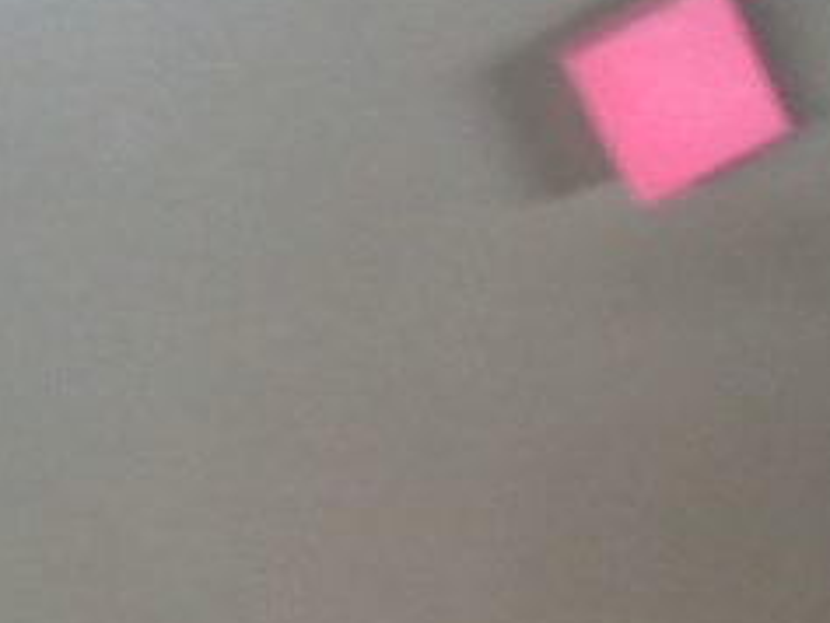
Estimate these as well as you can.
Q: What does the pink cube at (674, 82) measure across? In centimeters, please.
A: 6.2 centimeters.
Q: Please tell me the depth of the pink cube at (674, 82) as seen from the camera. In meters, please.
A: 0.474 meters.
